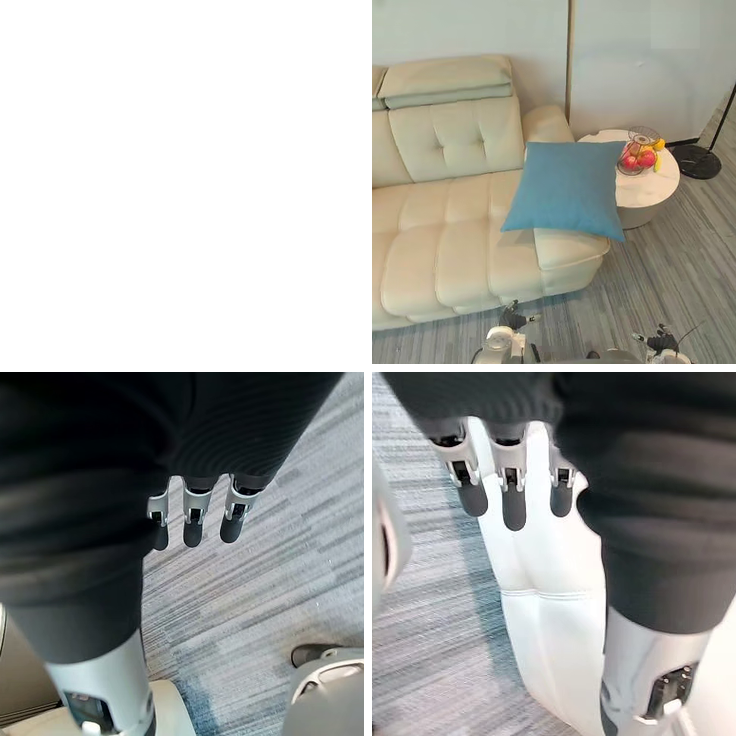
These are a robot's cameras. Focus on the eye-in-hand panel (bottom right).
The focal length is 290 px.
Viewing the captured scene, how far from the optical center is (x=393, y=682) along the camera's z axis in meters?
0.506

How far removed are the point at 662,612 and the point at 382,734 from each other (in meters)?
0.608

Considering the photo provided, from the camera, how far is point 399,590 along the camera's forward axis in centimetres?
53.2

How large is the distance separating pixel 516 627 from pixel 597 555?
295 mm

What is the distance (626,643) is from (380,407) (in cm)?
66.4

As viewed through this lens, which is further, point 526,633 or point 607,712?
point 526,633

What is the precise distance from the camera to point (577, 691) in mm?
399

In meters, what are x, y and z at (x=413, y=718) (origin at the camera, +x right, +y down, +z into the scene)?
(-0.253, 0.296, 0.510)

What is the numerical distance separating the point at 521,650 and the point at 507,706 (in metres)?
0.147

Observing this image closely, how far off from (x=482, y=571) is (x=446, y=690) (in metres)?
0.237

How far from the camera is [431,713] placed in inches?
20.61

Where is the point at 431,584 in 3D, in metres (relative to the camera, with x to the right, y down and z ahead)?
(-0.234, 0.059, 0.559)

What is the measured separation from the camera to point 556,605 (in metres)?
0.394

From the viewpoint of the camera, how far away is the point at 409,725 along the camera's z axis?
1.659 feet

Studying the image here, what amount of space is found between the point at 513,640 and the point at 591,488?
1.827 ft

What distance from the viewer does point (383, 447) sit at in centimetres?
55.7

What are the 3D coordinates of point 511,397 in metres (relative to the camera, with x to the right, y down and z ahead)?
(-0.010, -0.035, 0.069)

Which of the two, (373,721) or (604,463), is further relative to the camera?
(373,721)

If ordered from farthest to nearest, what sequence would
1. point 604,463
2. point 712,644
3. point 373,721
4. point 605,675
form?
point 373,721
point 712,644
point 605,675
point 604,463

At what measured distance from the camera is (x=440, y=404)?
0.258 feet

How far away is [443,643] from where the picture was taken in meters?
0.551

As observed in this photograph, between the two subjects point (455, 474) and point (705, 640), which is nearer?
point (705, 640)

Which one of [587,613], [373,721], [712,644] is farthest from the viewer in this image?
[373,721]
